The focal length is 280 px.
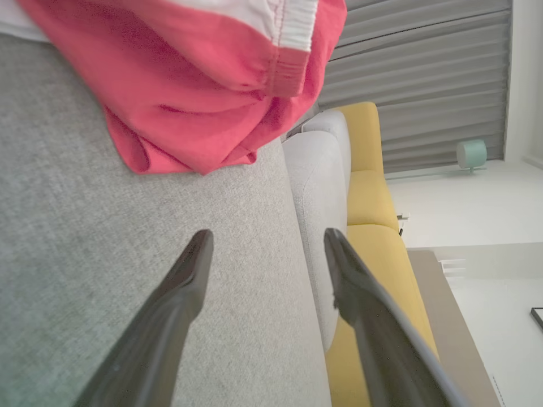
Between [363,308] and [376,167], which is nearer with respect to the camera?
[363,308]

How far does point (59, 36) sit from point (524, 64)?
4.096 m

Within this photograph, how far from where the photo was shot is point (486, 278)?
1845 millimetres

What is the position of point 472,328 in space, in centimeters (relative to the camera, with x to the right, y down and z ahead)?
(112.8, 70.3, 150.3)

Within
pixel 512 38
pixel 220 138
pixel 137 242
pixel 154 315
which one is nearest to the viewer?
pixel 154 315

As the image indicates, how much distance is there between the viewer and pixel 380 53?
318.3 cm

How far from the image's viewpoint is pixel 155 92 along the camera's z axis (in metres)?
0.109

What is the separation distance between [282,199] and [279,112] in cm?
16.0

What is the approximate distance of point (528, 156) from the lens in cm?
308.1

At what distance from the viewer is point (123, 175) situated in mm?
121

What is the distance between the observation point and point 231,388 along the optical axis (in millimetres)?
182

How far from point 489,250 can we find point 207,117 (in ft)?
7.273

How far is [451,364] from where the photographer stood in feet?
3.546

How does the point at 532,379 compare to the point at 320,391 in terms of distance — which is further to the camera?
the point at 532,379

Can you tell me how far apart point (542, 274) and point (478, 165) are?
1.490 m

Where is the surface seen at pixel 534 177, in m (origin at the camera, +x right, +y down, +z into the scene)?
(2.532, -0.250, 2.619)

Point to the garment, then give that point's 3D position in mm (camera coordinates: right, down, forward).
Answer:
(198, 85), at (-32, -52, 122)

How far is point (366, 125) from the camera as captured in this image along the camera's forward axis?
2.841 meters
